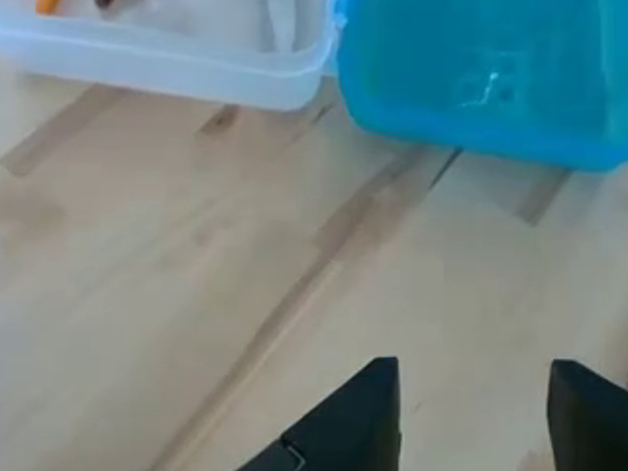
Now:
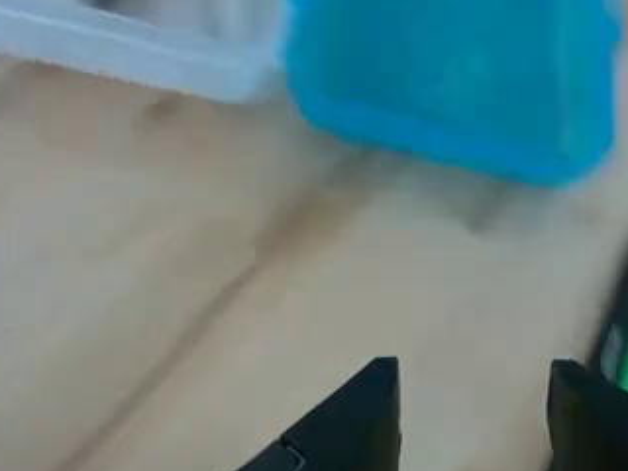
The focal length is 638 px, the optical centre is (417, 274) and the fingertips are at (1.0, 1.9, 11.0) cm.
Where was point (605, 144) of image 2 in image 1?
out of view
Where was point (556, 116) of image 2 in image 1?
[600, 104]
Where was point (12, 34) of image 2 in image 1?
[82, 61]
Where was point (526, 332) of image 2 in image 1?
[580, 320]
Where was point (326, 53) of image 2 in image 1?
[373, 56]
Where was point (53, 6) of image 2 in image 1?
[118, 32]
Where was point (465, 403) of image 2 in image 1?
[524, 392]
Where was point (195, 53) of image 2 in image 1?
[251, 67]
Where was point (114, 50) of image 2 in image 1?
[177, 69]
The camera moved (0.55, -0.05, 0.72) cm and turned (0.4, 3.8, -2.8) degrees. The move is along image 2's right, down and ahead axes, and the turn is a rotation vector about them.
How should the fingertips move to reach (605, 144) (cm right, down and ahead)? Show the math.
In image 1: out of view, so can't triangulate
Depth: about 26.7 cm
Right of the camera = (x - centre x) * depth / focal length = (605 - 417) * 26.7 / 638 = 7.9 cm
Down from the camera = (y - centre y) * depth / focal length = (144 - 274) * 26.7 / 638 = -5.4 cm
Offset = (right, down, depth) - fingertips = (7.9, -5.4, 26.7) - (1.0, 1.9, 11.0) = (6.9, -7.3, 15.7) cm
Between the fingers? no
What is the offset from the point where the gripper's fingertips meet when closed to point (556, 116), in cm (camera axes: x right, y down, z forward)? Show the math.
In image 1: (600, 104)
Lens distortion: small
Corrected for the turn = (600, 104) rotated by (-0.4, -3.8, 2.8) degrees = (562, 120)
Shift in x = 562 - 556 = 6 px, too small to triangulate
Depth: about 29.9 cm
Right of the camera = (x - centre x) * depth / focal length = (556 - 417) * 29.9 / 638 = 6.5 cm
Down from the camera = (y - centre y) * depth / focal length = (116 - 274) * 29.9 / 638 = -7.4 cm
Offset = (right, down, depth) - fingertips = (6.5, -7.4, 29.9) - (1.0, 1.9, 11.0) = (5.5, -9.3, 18.9) cm
Between the fingers? no
